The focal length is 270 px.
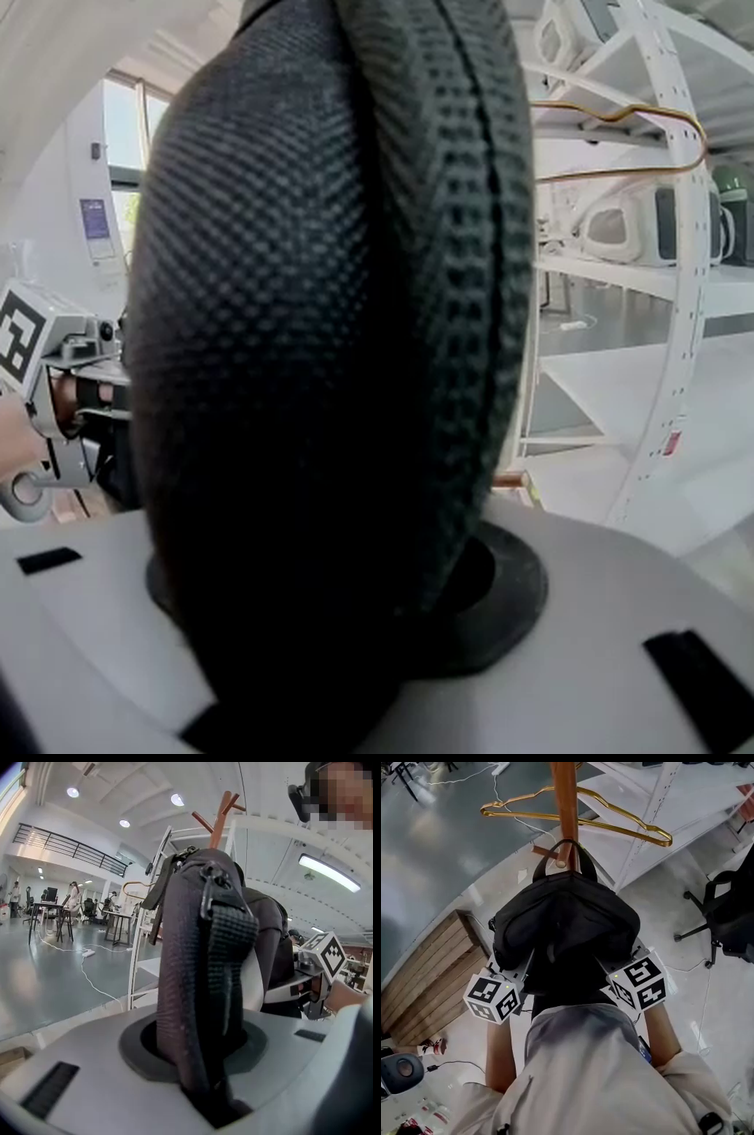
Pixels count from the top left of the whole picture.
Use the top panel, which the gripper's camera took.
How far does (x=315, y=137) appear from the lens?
0.140ft

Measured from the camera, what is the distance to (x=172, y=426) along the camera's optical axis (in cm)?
4.5

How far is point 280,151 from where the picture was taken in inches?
1.62

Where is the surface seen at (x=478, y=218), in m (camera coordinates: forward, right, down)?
(0.049, 0.022, -0.033)

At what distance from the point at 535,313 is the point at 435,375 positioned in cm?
96.5

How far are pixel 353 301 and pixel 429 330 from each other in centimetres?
1.7

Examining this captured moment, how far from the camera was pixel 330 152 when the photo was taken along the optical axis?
45 millimetres

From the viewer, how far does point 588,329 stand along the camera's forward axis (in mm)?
2010

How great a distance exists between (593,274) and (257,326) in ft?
2.285

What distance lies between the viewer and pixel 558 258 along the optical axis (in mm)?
646

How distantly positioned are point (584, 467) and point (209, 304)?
142.6 centimetres

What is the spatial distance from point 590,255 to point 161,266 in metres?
0.779

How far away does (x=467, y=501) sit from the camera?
0.060 metres

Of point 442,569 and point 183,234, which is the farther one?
point 442,569

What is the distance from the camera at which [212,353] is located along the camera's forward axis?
45 millimetres

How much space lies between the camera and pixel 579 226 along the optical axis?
0.531m

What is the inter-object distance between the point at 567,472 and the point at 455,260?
1.343 m

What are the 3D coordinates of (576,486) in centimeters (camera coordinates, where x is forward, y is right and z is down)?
(95.1, 82.9, 46.2)

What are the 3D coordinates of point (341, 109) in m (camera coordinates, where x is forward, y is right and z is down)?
(0.042, -0.006, -0.058)
